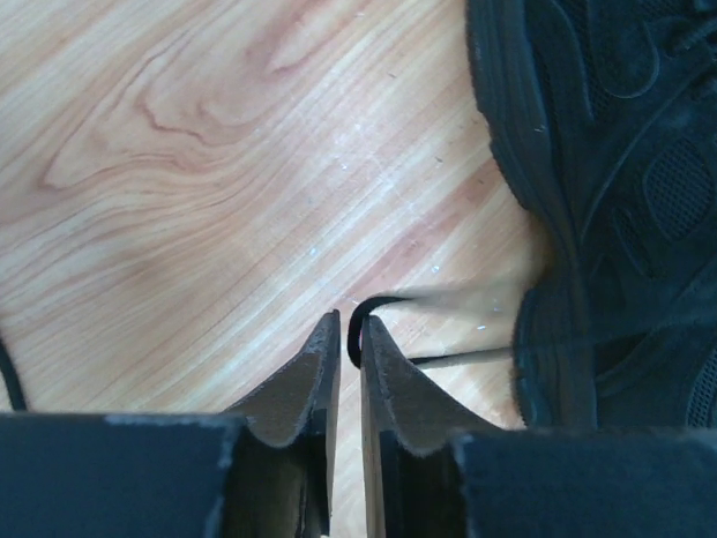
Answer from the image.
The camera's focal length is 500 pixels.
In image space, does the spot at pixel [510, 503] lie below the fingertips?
Yes.
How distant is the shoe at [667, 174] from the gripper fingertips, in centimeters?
11.0 cm.
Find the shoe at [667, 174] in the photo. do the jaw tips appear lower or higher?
Lower.
